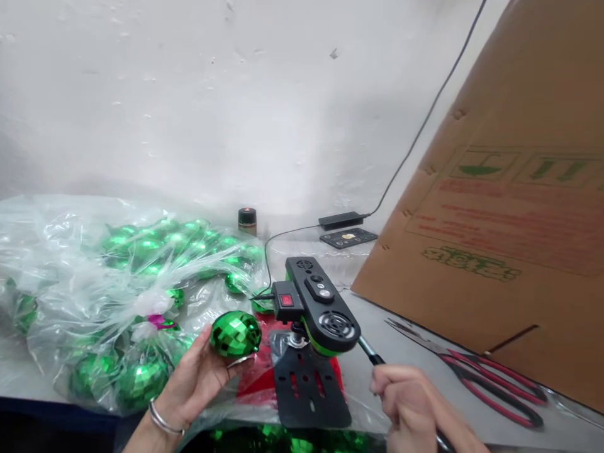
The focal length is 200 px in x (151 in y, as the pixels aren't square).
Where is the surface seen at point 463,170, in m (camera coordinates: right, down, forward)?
(0.220, -0.108, 0.364)

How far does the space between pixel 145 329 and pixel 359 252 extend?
51.4 centimetres

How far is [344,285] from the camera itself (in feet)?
1.993

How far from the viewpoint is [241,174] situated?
656 mm

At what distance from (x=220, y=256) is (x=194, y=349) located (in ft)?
0.852

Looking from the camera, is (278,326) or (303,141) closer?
(278,326)

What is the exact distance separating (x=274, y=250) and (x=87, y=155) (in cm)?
71.6

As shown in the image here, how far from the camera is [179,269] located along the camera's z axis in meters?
0.358

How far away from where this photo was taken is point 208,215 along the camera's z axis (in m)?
0.704

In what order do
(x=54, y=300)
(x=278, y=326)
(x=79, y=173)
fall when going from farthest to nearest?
(x=79, y=173) > (x=278, y=326) > (x=54, y=300)

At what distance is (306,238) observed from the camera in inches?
23.67

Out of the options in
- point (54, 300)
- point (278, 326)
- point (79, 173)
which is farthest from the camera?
point (79, 173)

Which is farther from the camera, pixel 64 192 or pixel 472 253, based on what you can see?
pixel 64 192

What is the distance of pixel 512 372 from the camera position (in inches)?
18.31

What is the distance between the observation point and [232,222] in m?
0.757

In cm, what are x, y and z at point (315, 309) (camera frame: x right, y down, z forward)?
(1.2, 12.7, 23.9)

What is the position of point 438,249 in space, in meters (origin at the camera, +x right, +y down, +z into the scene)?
(0.227, 0.053, 0.431)

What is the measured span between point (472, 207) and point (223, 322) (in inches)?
17.07

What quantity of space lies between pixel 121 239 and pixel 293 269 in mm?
397

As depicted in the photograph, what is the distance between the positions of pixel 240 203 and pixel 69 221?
505 mm

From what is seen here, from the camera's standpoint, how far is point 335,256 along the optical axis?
0.544 meters

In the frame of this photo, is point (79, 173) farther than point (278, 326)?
Yes

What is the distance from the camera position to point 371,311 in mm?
528
